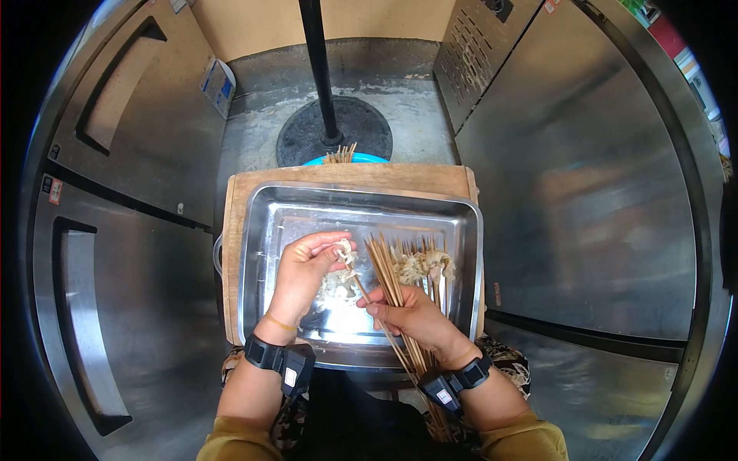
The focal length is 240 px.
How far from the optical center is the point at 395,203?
1.314 feet

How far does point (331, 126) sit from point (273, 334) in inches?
23.93

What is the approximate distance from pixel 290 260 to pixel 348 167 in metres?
0.220

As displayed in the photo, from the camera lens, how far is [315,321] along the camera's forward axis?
36.9 cm

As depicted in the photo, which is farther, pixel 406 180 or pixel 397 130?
pixel 397 130

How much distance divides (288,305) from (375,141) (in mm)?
658

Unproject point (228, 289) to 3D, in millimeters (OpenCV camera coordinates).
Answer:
(-274, 98, 362)

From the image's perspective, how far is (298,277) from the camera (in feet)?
0.843

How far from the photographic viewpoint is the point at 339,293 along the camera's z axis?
1.237ft

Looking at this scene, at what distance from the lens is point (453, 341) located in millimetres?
261

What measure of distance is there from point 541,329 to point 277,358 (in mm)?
469

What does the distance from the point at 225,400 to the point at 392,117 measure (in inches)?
38.06

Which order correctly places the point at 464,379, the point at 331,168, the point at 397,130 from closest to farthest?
the point at 464,379
the point at 331,168
the point at 397,130

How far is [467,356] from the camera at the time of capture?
0.258 metres

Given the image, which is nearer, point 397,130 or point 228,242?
point 228,242

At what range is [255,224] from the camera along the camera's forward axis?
0.350 metres

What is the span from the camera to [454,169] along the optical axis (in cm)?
42.8

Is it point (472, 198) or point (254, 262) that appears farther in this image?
point (472, 198)

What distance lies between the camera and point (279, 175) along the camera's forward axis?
399 mm

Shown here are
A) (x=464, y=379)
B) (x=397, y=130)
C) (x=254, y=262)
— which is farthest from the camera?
(x=397, y=130)

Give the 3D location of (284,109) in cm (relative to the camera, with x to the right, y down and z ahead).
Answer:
(-37.9, -51.4, 80.4)

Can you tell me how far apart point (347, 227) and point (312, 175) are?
11.5 centimetres

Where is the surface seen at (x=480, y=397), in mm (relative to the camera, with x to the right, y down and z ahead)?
(135, 214, 238)
